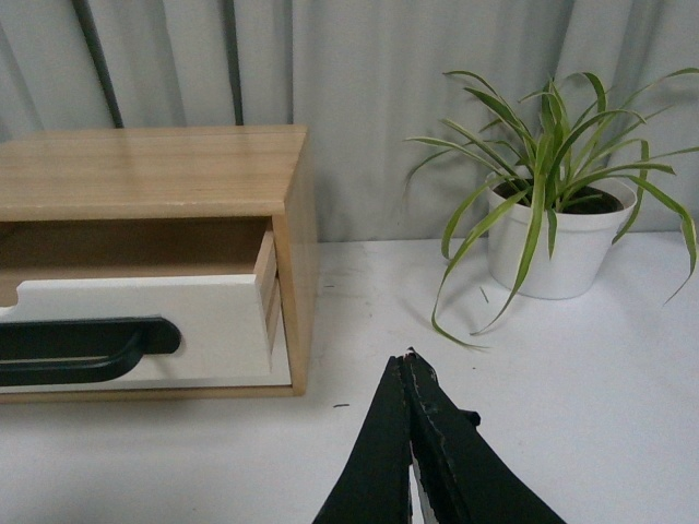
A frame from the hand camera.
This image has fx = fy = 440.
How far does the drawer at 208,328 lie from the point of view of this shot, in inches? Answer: ~10.6 in
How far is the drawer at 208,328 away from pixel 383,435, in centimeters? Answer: ~21.8 cm
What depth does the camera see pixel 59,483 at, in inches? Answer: ~14.2 in
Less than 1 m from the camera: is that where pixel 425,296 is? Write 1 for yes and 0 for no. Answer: 1
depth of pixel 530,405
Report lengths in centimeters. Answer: ~42.3 cm
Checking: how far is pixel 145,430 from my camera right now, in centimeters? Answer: ~40.5 cm
